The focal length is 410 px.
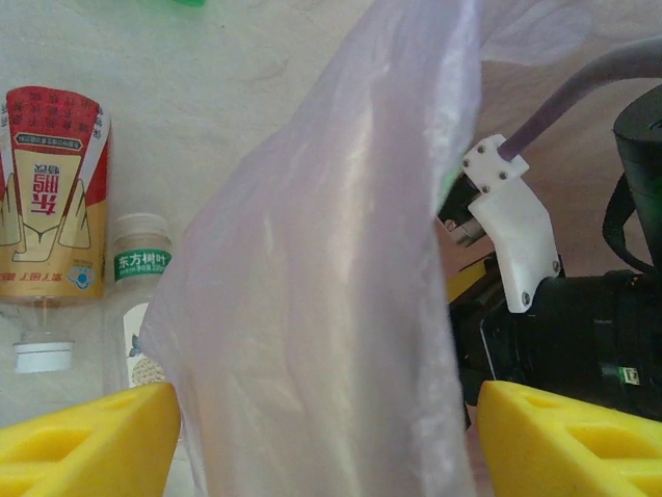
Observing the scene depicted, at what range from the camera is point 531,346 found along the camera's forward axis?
0.584ft

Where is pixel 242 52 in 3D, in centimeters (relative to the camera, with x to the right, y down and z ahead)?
(-8.9, -19.8, 40.9)

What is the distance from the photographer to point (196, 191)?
0.354 metres

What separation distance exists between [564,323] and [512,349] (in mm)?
24

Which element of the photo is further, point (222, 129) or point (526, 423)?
point (222, 129)

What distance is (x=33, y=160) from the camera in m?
0.249

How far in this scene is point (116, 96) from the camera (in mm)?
346

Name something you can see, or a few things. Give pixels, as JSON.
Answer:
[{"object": "green band", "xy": [141, 263]}]

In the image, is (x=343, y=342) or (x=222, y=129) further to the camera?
(x=222, y=129)

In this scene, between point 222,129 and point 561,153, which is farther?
point 561,153

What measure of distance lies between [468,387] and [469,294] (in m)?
0.042

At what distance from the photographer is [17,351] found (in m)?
0.243

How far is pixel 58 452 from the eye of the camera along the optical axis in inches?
2.77

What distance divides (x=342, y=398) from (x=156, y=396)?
0.038 m

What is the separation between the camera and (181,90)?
37.2 cm

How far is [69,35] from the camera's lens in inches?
13.51

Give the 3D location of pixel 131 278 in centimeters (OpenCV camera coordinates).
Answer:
(-13.8, 2.0, 27.9)
